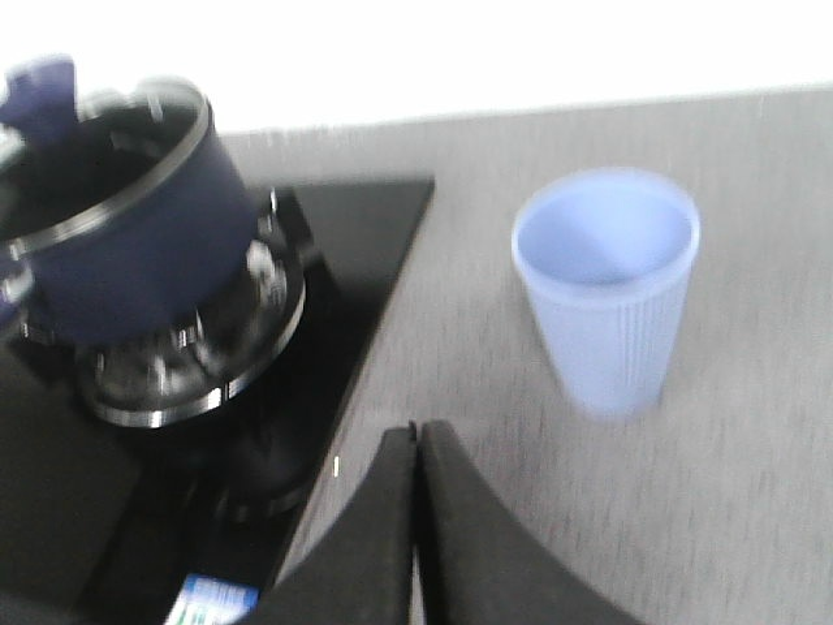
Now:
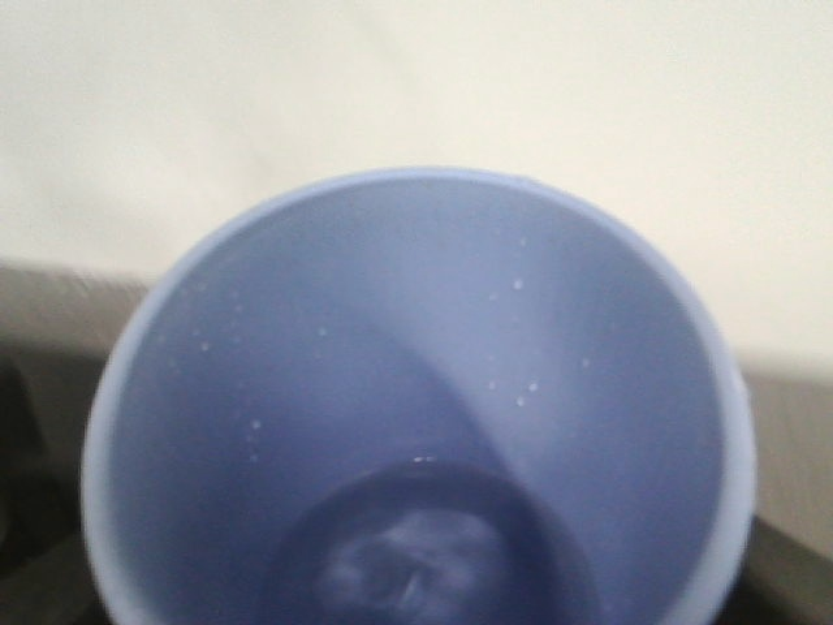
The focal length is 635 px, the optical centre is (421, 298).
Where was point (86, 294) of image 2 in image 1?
[288, 144]
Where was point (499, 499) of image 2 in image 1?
on the gripper
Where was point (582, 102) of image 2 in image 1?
out of view
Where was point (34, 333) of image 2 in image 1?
[268, 179]
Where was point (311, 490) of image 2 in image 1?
on the gripper
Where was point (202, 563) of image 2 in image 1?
on the gripper
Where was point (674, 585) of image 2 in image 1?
on the gripper
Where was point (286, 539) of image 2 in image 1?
on the gripper
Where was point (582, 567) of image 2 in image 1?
on the gripper
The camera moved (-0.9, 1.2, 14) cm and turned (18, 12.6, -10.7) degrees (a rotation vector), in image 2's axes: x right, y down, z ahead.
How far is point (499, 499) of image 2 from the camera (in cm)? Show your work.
Match in image 1: it moves with the camera, so can't triangulate
Depth by eye ≈ 10.2 cm
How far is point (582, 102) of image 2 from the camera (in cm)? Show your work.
Match in image 1: out of view, so can't triangulate
Depth by eye ≈ 37.7 cm
